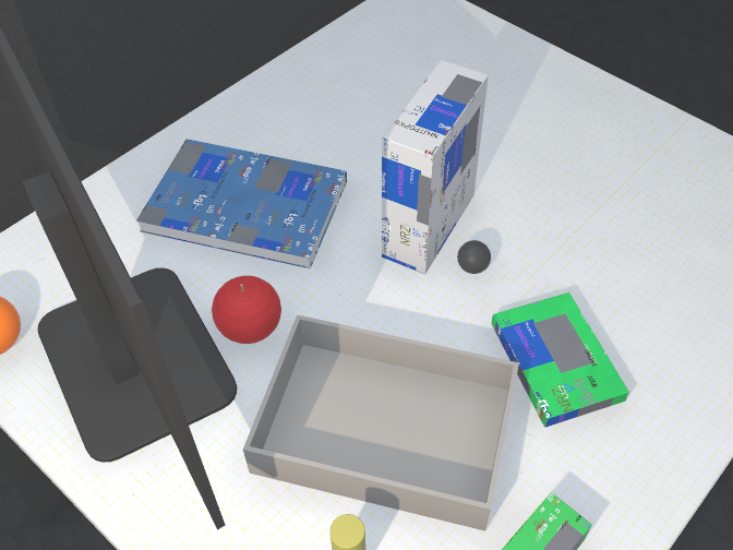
Estimate the distance that separates the box located at 559,359 and the ball located at 473,256.
[A] 0.06 m [B] 0.10 m [C] 0.28 m [D] 0.16 m
[D] 0.16 m
How far is the ball located at 473,256 from me, looking through this camera?
[A] 1.03 m [B] 0.51 m
[A] 1.03 m
The box located at 559,359 is how far from the camera?
[A] 1.51 m [B] 0.95 m
[B] 0.95 m
Check whether the distance from the camera to the monitor located at 65,337 exceeds 2 m.
[A] Yes [B] No
[B] No
From where this photo was taken, how far away is the book located at 244,203?
[A] 2.38 m [B] 1.11 m [C] 0.24 m [D] 0.52 m
[B] 1.11 m
Which is at a greater distance from the camera, the point at 571,500 or the point at 154,284?
[A] the point at 154,284 [B] the point at 571,500
[A] the point at 154,284
